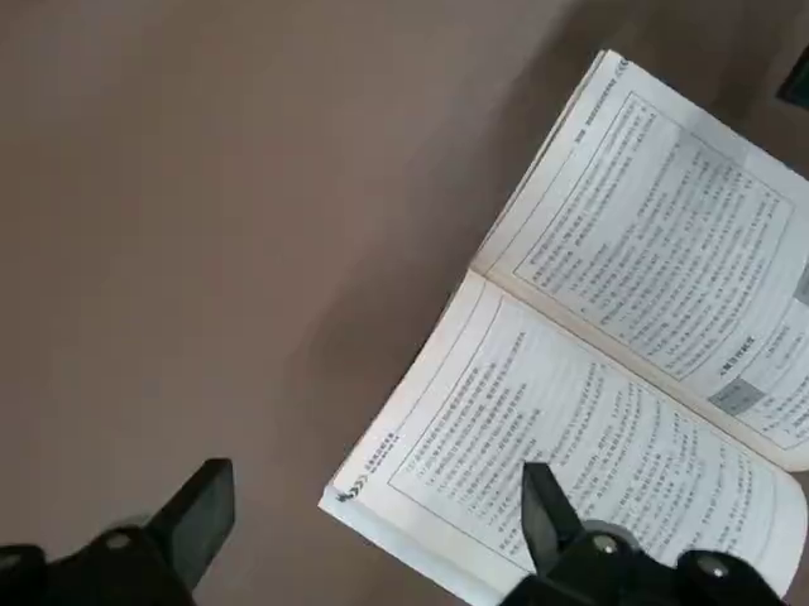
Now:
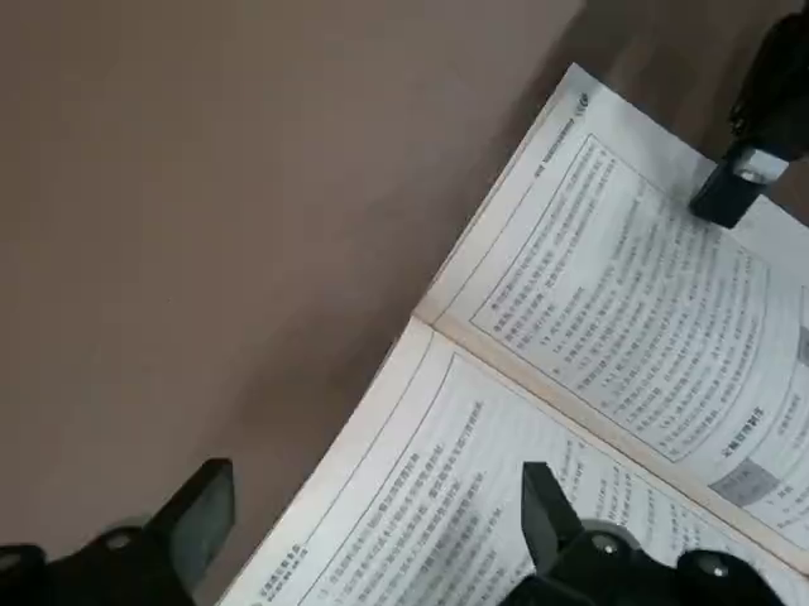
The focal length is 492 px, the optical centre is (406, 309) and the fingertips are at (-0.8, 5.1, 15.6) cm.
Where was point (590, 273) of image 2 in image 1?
[615, 231]
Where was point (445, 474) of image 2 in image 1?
[498, 382]
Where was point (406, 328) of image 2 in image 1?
[464, 279]
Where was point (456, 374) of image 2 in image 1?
[504, 313]
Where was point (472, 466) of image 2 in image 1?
[517, 378]
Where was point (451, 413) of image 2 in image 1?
[501, 340]
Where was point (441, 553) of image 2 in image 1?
[496, 439]
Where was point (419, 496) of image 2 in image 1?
[478, 399]
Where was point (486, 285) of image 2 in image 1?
[526, 245]
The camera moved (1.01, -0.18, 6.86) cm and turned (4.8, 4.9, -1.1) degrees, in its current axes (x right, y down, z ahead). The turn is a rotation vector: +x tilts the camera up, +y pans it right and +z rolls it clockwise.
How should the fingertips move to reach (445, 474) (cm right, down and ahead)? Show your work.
In image 1: (498, 382)
Lens distortion: small
With the camera's turn undone = (498, 382) rotated by (-4.8, -4.9, 1.1) degrees = (454, 425)
Parallax in y = 425 - 474 = -49 px
Pixels from centre = 425 - 309 = 116 px
Depth = (focal length * move down - pixels from centre * move ahead) / parallax = (492 * (-0.18) - 116 * 6.86) / (-49) = (-88.56 - 795.76) / (-49) = -884.32 / (-49) = 18.0 cm
Right of the camera = (x - centre x) * depth / focal length = (445 - 406) * 18.0 / 492 = 1.4 cm
Down from the camera = (y - centre y) * depth / focal length = (474 - 309) * 18.0 / 492 = 6.0 cm
From the fingertips = (right, down, depth) - fingertips = (1.4, 6.0, 18.0) - (-0.8, 5.1, 15.6) = (2.2, 0.9, 2.4) cm
Between the fingers? no
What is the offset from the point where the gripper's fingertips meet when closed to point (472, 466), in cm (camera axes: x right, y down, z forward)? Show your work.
In image 1: (517, 378)
Lens distortion: small
With the camera's turn undone = (517, 378) rotated by (-4.8, -4.9, 1.1) degrees = (473, 421)
Parallax in y = 421 - 466 = -45 px
Pixels from centre = 421 - 309 = 112 px
Depth = (focal length * move down - pixels from centre * move ahead) / parallax = (492 * (-0.18) - 112 * 6.86) / (-45) = (-88.56 - 768.32) / (-45) = -856.88 / (-45) = 19.0 cm
Right of the camera = (x - centre x) * depth / focal length = (472 - 406) * 19.0 / 492 = 2.5 cm
Down from the camera = (y - centre y) * depth / focal length = (466 - 309) * 19.0 / 492 = 6.1 cm
From the fingertips = (right, down, depth) - fingertips = (2.5, 6.1, 19.0) - (-0.8, 5.1, 15.6) = (3.3, 1.0, 3.4) cm
Between the fingers? no
